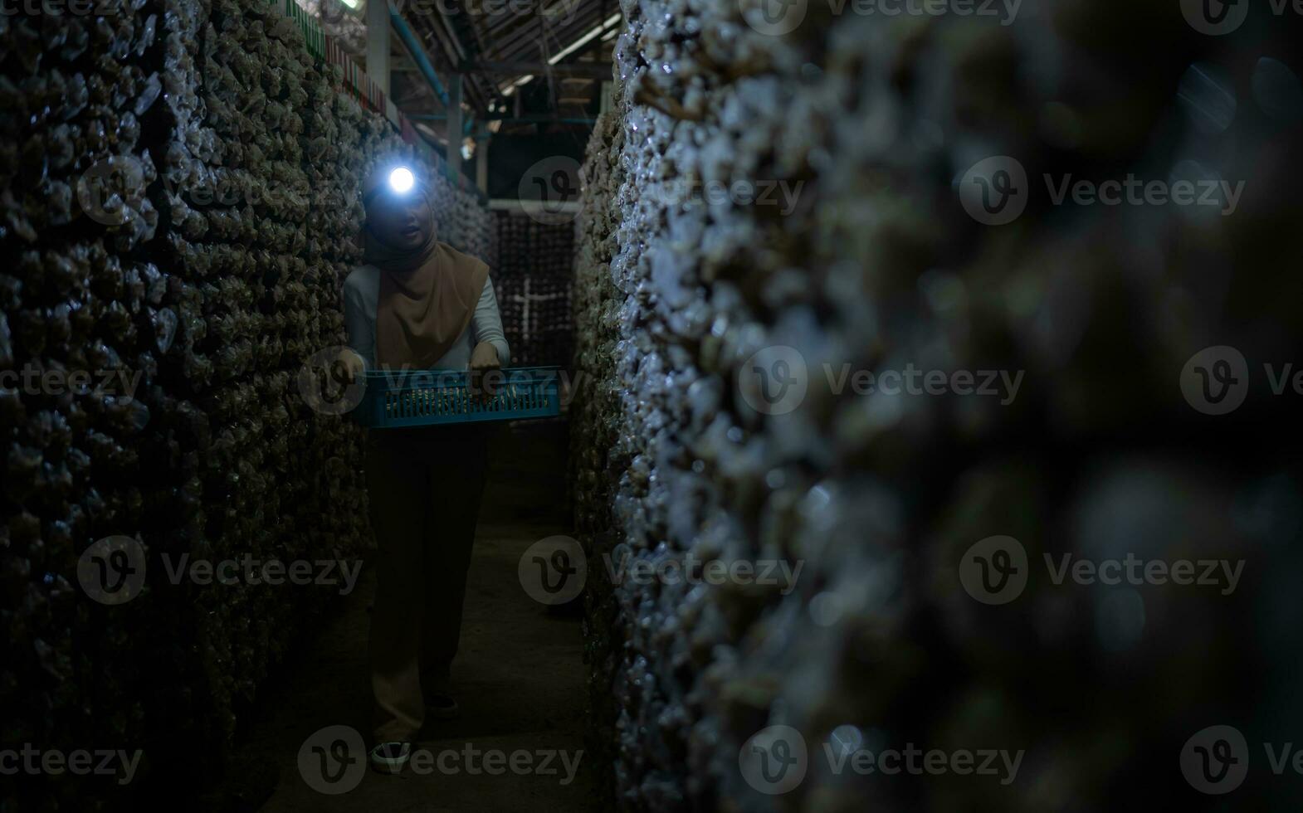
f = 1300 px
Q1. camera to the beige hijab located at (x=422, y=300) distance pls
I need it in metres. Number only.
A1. 3.52

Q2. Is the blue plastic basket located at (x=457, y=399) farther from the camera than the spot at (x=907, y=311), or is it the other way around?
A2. blue plastic basket located at (x=457, y=399)

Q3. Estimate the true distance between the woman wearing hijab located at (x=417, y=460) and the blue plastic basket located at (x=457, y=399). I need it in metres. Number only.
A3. 0.21

